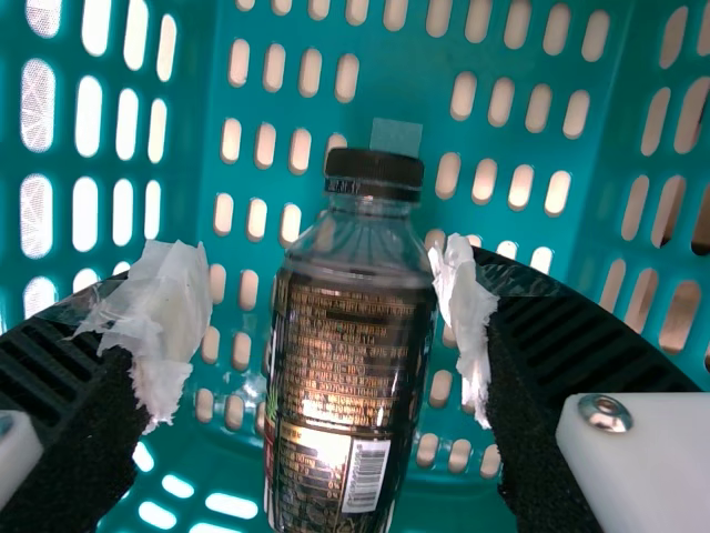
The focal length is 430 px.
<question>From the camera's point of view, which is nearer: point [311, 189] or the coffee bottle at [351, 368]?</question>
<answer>coffee bottle at [351, 368]</answer>
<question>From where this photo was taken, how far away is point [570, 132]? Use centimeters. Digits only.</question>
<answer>20.5</answer>
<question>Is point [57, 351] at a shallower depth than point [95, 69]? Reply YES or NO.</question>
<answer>YES.</answer>
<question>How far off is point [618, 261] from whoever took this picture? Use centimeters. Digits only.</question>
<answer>19.4</answer>
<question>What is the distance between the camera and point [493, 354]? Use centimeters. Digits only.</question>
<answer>9.4</answer>
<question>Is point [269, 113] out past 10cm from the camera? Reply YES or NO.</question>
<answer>YES.</answer>
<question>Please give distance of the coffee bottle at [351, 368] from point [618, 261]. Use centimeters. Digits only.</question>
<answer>13.2</answer>
